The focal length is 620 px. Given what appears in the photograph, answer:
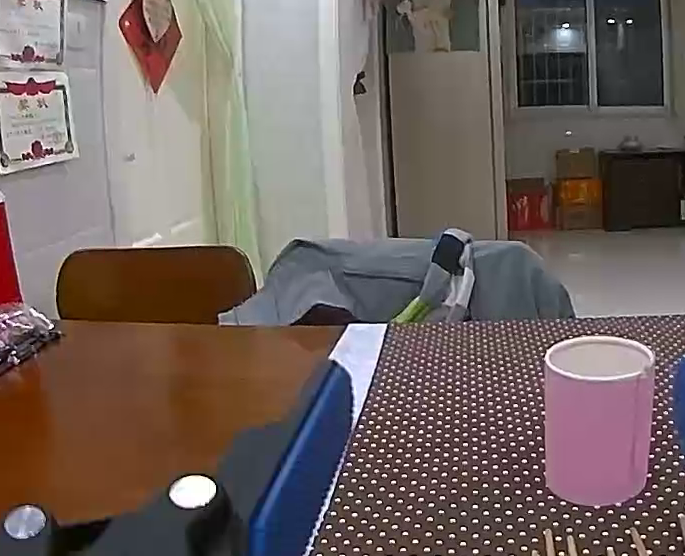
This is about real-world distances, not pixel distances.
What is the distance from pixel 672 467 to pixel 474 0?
3.90 m

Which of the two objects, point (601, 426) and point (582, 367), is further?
point (582, 367)

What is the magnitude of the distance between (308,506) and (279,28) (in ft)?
8.61

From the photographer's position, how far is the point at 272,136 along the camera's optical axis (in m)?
2.60

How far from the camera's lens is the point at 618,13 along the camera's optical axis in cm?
456.4

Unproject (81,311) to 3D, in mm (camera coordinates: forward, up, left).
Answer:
(1161, -76, 530)

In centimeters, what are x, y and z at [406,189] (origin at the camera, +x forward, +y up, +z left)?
(413.2, 59.6, -42.9)

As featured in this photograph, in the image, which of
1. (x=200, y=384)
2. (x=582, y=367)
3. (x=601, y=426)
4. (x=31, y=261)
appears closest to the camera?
(x=601, y=426)

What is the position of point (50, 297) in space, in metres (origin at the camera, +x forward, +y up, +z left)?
(1.348, -0.061, 0.700)

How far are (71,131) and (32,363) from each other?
78.9 centimetres

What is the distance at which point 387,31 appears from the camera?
3.93 meters

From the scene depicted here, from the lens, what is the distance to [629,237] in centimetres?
444.3

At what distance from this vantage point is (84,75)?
1.46 meters

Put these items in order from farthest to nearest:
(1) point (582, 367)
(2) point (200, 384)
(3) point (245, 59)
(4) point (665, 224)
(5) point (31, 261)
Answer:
(4) point (665, 224) > (3) point (245, 59) > (5) point (31, 261) > (2) point (200, 384) > (1) point (582, 367)

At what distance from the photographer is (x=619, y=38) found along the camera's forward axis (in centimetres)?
462.3

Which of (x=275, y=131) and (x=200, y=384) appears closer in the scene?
(x=200, y=384)

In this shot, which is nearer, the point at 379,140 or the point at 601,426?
the point at 601,426

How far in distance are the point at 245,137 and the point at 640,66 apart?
149.96 inches

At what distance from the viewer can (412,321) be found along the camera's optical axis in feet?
3.17

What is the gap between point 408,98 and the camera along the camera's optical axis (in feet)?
13.06

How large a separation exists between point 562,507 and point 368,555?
0.501 ft

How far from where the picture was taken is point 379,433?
1.932 ft

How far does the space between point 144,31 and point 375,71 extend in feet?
6.44
